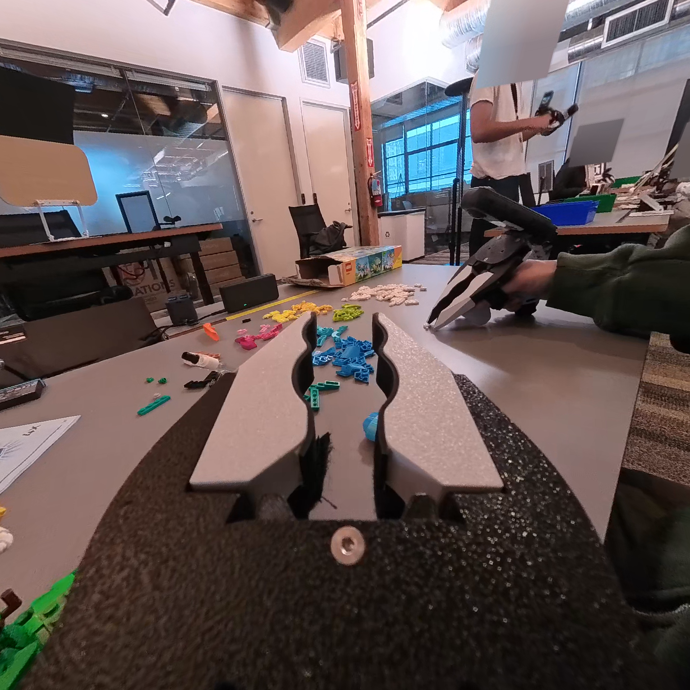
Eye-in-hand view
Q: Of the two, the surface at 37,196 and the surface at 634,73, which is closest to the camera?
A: surface at 37,196
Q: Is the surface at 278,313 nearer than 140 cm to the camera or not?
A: yes
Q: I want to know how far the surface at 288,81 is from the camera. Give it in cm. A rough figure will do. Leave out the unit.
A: 399
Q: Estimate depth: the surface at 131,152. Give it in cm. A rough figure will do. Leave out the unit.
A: 308
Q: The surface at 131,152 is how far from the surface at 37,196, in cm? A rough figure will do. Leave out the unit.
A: 260
